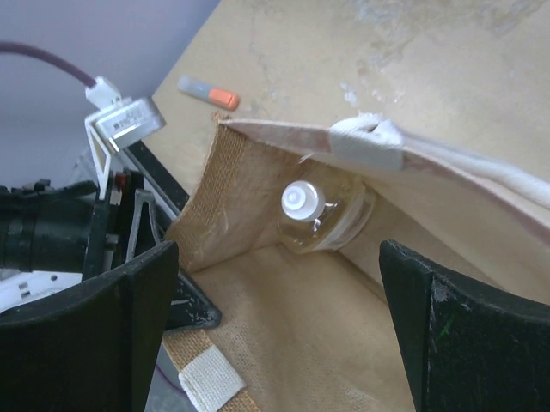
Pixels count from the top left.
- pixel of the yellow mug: No yellow mug in view
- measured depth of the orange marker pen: 0.505 metres
